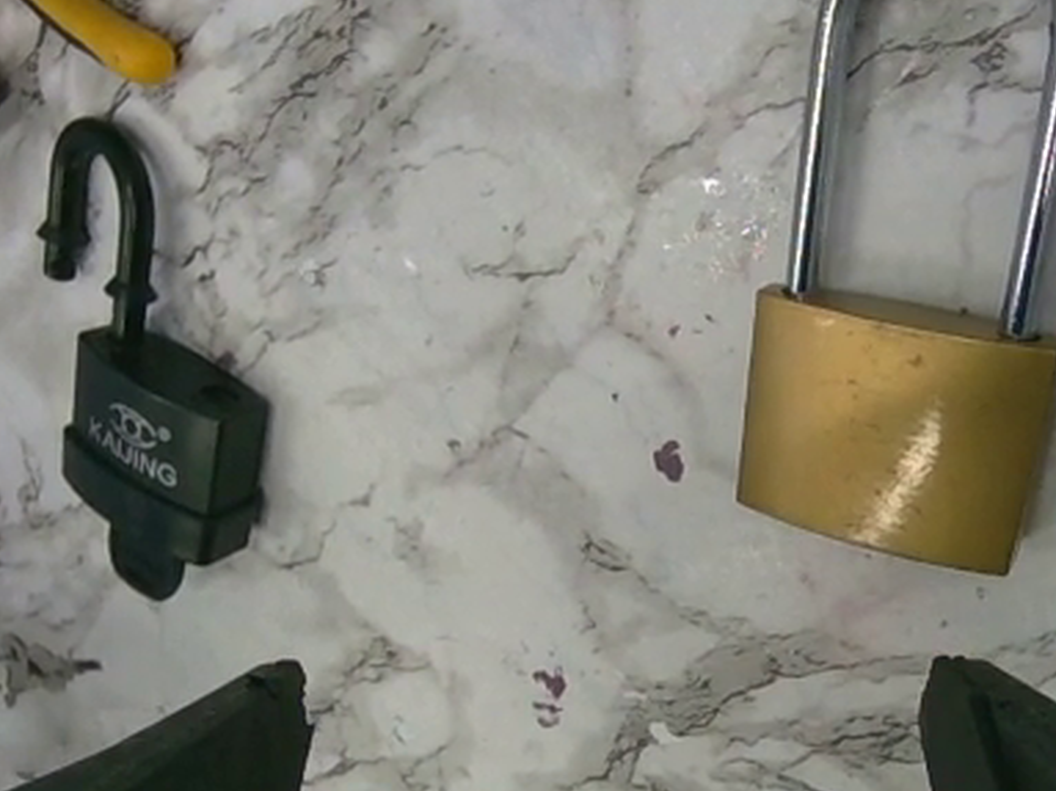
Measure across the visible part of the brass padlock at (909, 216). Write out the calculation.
Real span ~ 4.5 cm
Endpoints: (794, 199), (1045, 237)
Span in pixels = sqrt((1045 - 794)**2 + (237 - 199)**2) = 254 px
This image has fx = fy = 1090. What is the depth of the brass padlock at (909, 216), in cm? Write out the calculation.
Depth = focal length * real span / span in pixels = 1090 * 4.5 / 254 = 19.3 cm
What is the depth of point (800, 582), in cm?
24.1
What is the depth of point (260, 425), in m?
0.294
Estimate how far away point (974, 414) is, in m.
0.191
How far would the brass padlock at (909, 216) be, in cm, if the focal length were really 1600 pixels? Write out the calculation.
Depth = focal length * real span / span in pixels = 1600 * 4.5 / 254 = 28.3 cm
